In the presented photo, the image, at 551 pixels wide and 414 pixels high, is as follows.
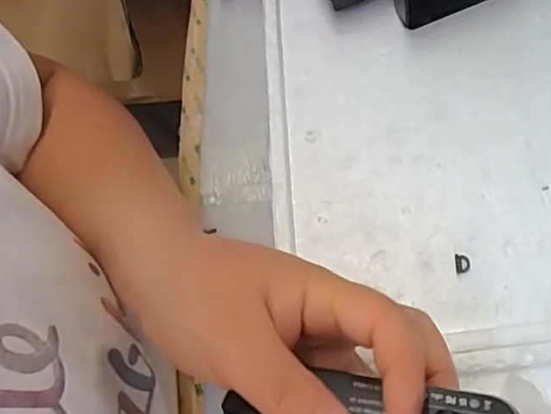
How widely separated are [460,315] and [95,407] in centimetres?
18.0

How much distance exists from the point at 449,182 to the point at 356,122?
69mm

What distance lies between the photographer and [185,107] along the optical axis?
0.40 m

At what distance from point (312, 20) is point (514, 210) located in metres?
0.19

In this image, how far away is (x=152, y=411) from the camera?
28.1 cm

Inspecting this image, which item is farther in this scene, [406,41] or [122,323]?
[406,41]

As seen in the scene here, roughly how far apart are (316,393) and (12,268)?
0.13 metres

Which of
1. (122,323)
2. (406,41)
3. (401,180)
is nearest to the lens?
(122,323)

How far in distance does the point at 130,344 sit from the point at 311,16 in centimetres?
24.1

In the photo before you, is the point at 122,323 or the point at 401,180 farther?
the point at 401,180

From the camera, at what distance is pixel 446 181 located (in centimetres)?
31.9

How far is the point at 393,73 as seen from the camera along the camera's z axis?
0.35 metres

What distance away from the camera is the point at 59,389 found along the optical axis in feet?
0.75

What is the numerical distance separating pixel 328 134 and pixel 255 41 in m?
0.10

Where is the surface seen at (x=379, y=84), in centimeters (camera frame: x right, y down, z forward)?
(6.9, -7.9, 34.9)

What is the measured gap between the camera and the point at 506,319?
28.1cm

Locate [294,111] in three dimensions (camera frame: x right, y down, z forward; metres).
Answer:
(0.015, -0.063, 0.363)

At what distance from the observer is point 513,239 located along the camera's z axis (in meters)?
0.30

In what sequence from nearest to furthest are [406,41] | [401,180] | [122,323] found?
[122,323] < [401,180] < [406,41]

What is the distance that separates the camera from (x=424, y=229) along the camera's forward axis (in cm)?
31.2

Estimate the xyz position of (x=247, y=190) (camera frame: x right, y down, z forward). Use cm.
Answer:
(-1.5, -1.1, 36.4)

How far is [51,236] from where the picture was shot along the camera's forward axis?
265mm
